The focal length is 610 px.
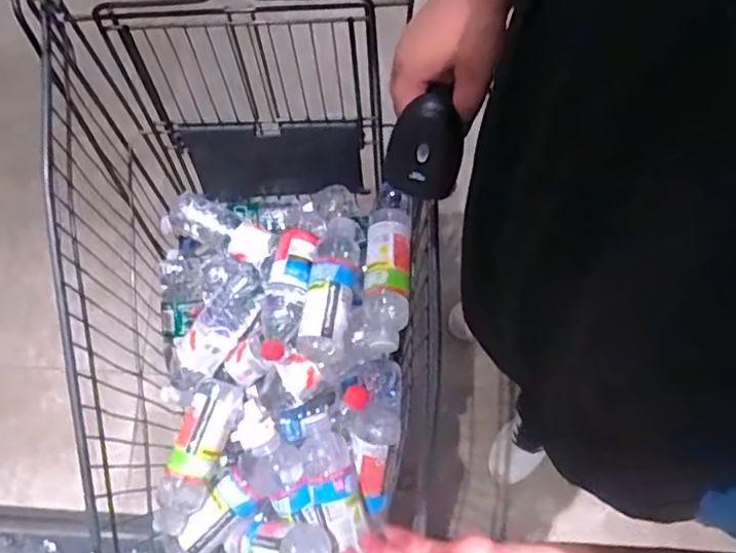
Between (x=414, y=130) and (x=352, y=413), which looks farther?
(x=352, y=413)

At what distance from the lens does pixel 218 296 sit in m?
0.914

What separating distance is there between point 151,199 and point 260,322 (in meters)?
0.280

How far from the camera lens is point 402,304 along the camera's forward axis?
844 millimetres

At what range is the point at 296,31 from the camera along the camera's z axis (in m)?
0.740

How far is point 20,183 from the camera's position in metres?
1.632

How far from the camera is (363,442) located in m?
0.846

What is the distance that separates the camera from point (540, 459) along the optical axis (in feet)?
4.583

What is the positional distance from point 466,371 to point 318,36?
940mm

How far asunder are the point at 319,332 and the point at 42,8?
50.8 cm

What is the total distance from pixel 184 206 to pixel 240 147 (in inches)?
5.50

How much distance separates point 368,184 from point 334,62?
0.240 metres

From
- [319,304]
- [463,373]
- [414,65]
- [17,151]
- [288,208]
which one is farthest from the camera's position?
[17,151]

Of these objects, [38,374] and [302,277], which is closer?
[302,277]

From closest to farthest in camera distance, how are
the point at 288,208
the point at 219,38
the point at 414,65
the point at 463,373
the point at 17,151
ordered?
the point at 414,65, the point at 219,38, the point at 288,208, the point at 463,373, the point at 17,151

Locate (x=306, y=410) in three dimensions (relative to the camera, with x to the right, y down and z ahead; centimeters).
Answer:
(-9.3, 20.5, 94.5)

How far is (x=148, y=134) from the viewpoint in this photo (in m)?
0.901

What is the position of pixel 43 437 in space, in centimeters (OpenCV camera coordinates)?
(-78.0, 38.7, 150.7)

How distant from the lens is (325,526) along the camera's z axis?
79.2cm

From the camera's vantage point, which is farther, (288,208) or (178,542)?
(288,208)

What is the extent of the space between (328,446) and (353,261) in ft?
0.866

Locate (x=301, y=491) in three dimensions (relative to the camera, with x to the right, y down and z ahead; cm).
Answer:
(-9.0, 29.3, 84.1)

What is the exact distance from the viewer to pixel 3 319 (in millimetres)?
1585
